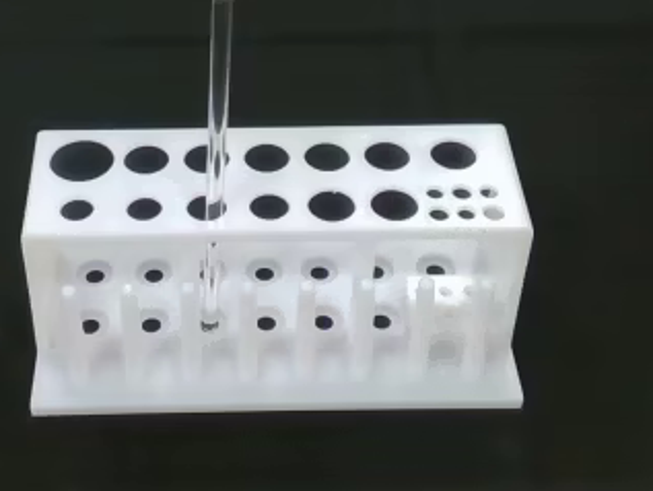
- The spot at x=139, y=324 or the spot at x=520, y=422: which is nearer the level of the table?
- the spot at x=520, y=422
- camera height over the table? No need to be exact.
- 500 mm
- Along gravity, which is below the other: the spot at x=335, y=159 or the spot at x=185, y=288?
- the spot at x=185, y=288
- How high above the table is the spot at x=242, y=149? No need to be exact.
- 88 mm
